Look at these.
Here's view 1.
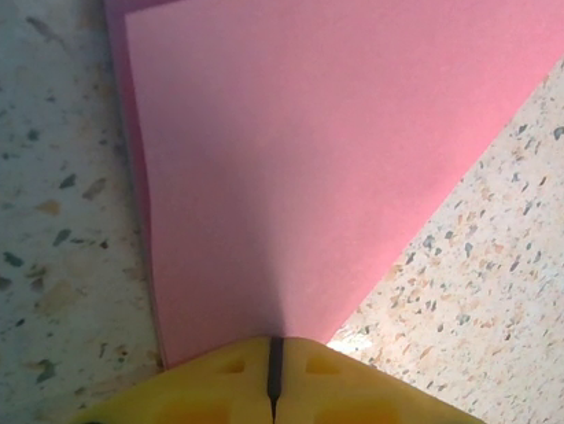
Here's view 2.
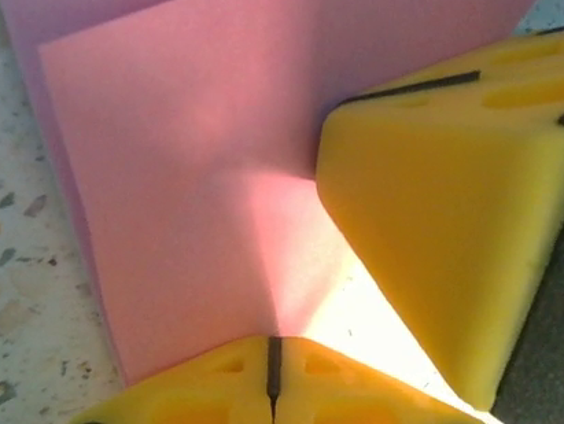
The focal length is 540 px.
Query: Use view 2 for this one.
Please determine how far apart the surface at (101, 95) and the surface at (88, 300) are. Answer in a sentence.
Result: Measured point to point, the surface at (101, 95) and the surface at (88, 300) are 2.8 centimeters apart.
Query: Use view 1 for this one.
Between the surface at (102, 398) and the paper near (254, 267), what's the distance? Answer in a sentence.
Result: A string stretched from the surface at (102, 398) to the paper near (254, 267) would measure 2.9 centimeters.
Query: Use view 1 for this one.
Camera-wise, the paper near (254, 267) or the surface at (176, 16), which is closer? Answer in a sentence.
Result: From the camera's viewpoint, the closer of the paper near (254, 267) and the surface at (176, 16) is the surface at (176, 16).
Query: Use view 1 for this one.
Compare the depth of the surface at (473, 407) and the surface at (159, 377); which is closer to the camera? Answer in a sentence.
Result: Looking at the surface at (473, 407) and the surface at (159, 377), what sits nearer the lens is the surface at (159, 377).
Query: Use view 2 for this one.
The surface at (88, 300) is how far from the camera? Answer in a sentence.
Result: The image puts the surface at (88, 300) at a depth of 7.2 centimeters.
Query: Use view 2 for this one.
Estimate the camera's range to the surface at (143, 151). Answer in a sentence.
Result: In camera coordinates, the surface at (143, 151) has a depth of 6.6 centimeters.
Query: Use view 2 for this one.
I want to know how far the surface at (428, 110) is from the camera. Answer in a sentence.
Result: Along the camera's viewing axis, the surface at (428, 110) is 6.4 centimeters out.
